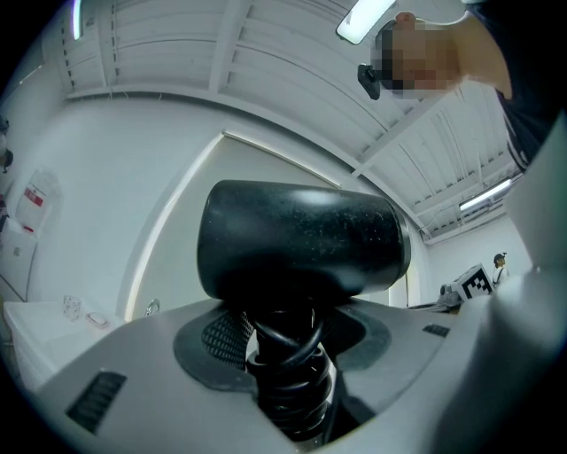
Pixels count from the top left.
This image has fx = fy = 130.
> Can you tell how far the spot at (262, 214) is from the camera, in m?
0.076 m.
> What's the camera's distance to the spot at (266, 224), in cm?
7.4 cm.
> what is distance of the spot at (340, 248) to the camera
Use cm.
7.6 cm.
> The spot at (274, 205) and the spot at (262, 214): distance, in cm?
0.9 cm.
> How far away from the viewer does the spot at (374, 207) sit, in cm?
8.6 cm.
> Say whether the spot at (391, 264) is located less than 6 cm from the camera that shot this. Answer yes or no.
No.
